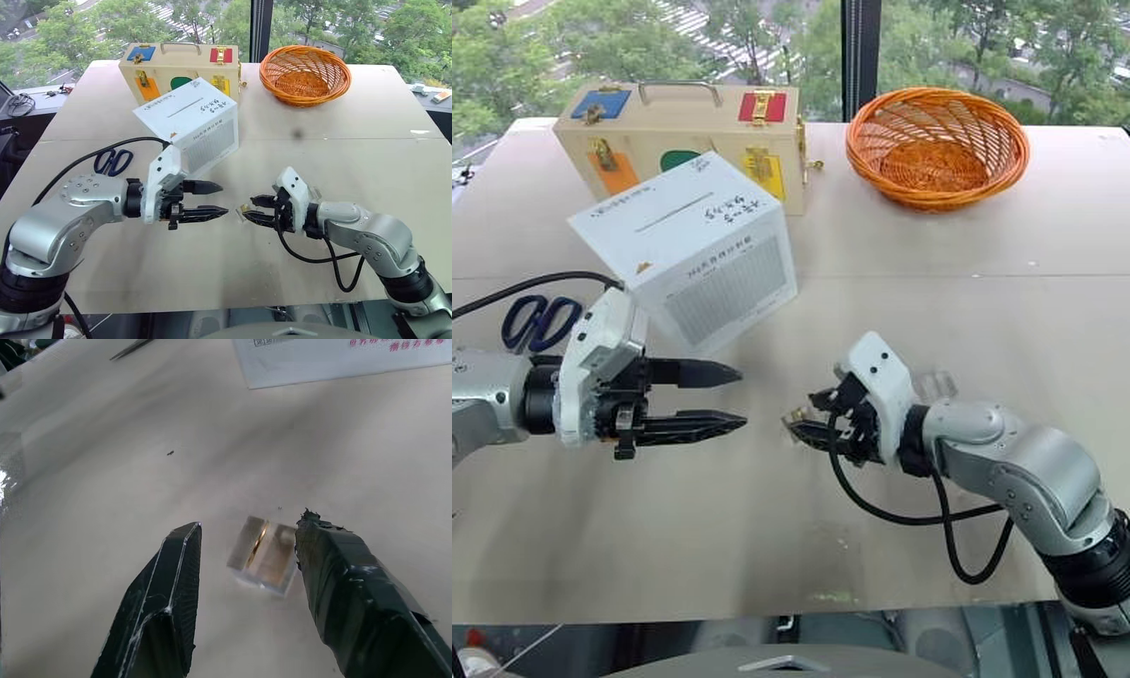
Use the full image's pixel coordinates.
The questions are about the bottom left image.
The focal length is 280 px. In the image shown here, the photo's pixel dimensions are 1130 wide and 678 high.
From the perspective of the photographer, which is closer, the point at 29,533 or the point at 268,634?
the point at 268,634

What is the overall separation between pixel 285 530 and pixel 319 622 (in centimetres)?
6.3

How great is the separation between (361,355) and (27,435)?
0.336 m

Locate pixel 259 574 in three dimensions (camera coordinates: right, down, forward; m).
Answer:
(0.017, 0.031, 0.129)

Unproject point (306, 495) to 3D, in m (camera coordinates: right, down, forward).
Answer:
(0.044, -0.007, 0.147)

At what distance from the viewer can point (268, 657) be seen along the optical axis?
0.332 ft

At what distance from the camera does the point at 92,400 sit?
0.296 meters

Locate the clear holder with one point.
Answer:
(264, 555)

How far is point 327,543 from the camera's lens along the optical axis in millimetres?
75

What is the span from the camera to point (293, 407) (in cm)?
18.6

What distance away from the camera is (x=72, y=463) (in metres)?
0.244

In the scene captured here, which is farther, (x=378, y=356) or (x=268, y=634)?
(x=378, y=356)

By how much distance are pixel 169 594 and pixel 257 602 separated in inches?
2.73

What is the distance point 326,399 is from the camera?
18.0 cm

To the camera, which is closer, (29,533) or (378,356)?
(378,356)

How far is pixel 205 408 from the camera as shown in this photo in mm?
217

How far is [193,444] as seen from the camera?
0.200m

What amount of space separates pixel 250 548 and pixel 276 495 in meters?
0.034
